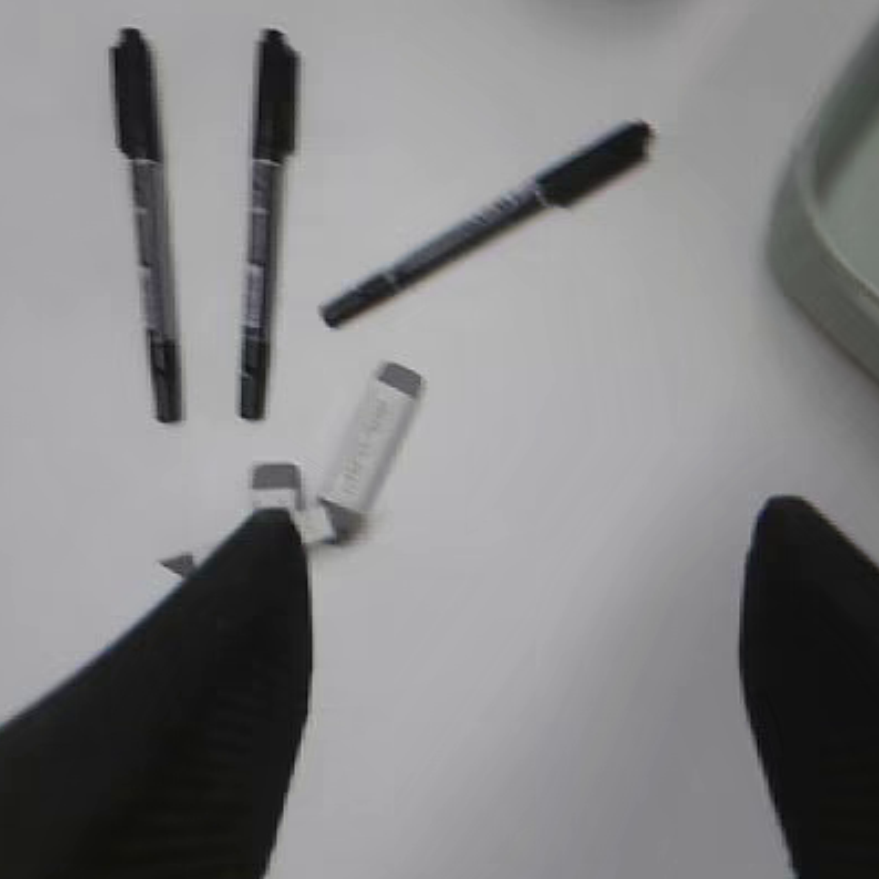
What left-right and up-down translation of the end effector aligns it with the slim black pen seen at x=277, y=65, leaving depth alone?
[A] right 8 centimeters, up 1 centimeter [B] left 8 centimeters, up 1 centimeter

[B] left 8 centimeters, up 1 centimeter

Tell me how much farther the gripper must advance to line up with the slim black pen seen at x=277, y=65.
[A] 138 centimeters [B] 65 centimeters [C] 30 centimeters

[C] 30 centimeters

